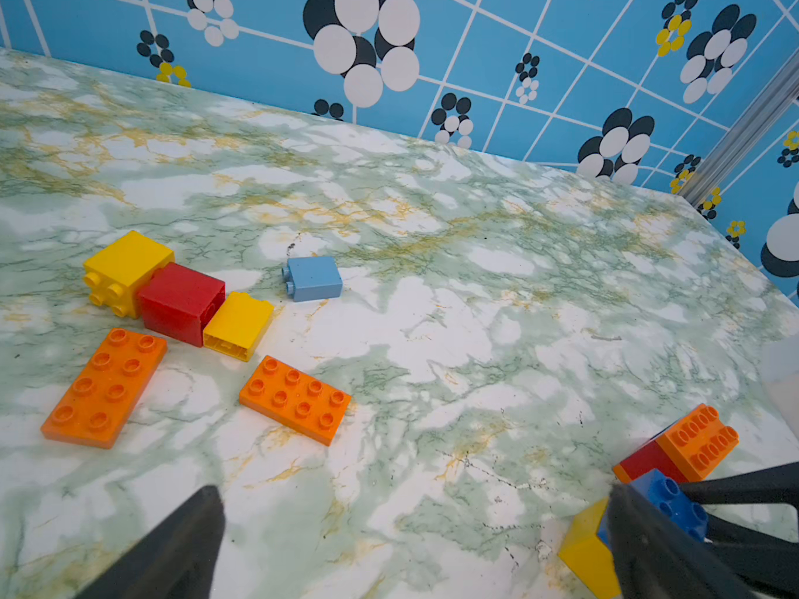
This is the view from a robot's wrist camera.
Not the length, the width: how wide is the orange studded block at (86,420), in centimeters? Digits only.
3.7
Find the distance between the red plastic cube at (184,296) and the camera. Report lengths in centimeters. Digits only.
25.4
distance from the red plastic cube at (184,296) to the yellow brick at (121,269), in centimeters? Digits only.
4.2
